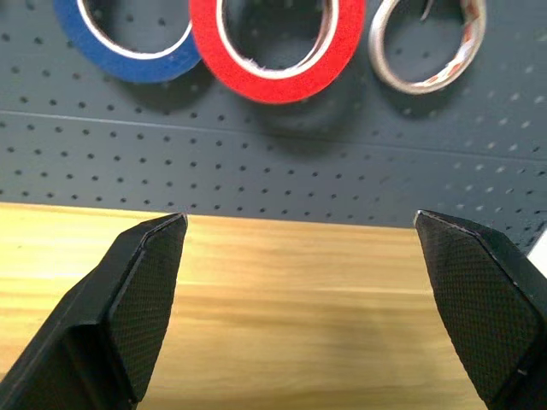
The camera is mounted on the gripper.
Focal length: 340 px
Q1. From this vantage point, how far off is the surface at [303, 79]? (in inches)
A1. ~9.3 in

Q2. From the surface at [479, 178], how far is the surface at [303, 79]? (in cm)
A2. ~22.8 cm

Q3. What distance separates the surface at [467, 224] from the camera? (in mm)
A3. ~82 mm

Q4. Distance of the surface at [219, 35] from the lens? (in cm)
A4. ~21.8 cm

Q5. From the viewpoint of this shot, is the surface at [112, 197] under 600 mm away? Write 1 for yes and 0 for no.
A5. 1

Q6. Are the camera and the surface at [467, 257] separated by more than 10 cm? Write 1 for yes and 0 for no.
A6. 0

